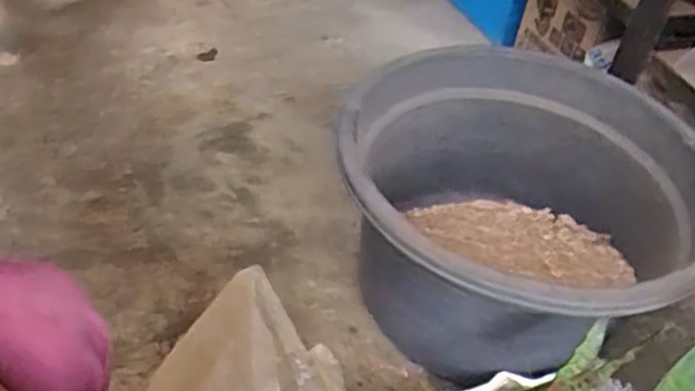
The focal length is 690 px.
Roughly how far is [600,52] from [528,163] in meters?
0.263

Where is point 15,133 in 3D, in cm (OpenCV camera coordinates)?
(-58.7, -11.0, 120.2)

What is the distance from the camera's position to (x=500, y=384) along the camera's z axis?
34.83 inches

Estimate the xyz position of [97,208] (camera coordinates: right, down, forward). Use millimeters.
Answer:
(-408, 22, 1118)

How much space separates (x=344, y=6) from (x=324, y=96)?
298 mm

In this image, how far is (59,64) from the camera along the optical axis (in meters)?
1.376

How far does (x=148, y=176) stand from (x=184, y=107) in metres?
0.201

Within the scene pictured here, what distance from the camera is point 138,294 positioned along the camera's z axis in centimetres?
101.2

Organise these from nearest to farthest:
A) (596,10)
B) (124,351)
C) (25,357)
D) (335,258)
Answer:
(25,357)
(124,351)
(335,258)
(596,10)

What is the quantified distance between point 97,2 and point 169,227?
72.3cm

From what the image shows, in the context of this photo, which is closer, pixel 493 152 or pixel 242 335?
pixel 242 335

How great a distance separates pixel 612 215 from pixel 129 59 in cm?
98.7

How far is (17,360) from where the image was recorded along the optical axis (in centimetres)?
38.5

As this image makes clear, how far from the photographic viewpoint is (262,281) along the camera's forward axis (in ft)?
2.467

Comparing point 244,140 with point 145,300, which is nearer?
point 145,300

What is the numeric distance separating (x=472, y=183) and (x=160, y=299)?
1.745 feet

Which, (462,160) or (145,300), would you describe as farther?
(462,160)

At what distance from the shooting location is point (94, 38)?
145.3 centimetres

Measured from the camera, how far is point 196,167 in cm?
120.2

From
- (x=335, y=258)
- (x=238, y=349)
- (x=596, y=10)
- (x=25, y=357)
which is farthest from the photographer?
(x=596, y=10)

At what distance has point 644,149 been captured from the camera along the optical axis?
0.977m

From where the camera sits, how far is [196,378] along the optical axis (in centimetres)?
73.3

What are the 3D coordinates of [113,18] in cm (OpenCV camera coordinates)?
(-51.9, -39.2, 150.6)
